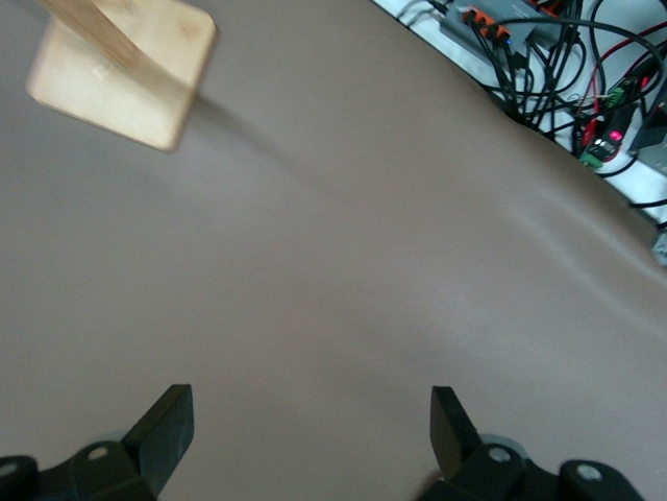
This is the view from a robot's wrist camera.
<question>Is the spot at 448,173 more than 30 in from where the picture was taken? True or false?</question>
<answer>false</answer>
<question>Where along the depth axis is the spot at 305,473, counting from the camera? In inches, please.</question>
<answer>19.8</answer>
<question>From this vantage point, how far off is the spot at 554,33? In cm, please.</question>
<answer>47.3</answer>
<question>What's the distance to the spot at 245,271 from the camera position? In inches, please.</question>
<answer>19.0</answer>
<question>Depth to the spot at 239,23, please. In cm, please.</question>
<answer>46.6</answer>
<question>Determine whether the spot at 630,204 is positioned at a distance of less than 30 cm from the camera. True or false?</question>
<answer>false</answer>
